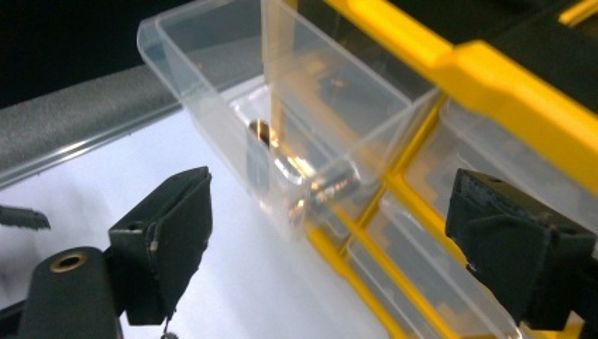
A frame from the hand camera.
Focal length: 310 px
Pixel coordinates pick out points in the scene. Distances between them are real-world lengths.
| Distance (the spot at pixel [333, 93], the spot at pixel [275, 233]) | 26 cm |
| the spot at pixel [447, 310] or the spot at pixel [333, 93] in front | The spot at pixel [333, 93] |
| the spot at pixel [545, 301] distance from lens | 6 cm |
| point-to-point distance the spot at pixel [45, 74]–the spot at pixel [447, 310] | 143 cm |
